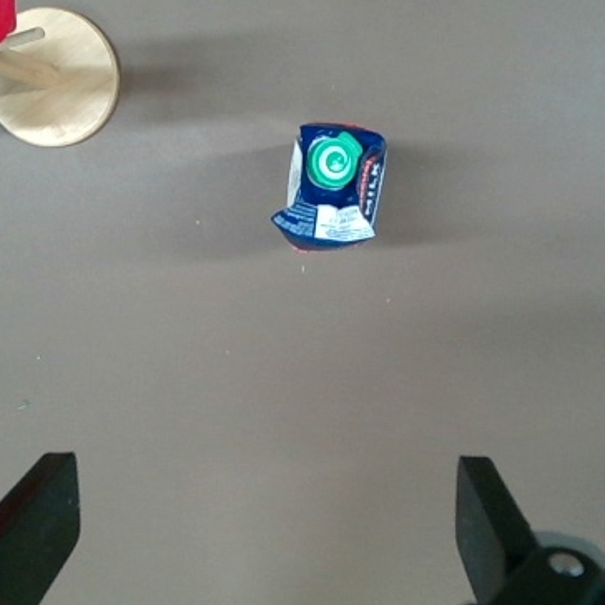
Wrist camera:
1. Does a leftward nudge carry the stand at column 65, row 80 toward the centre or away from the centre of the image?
away from the centre
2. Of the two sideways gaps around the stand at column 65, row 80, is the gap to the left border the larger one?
no
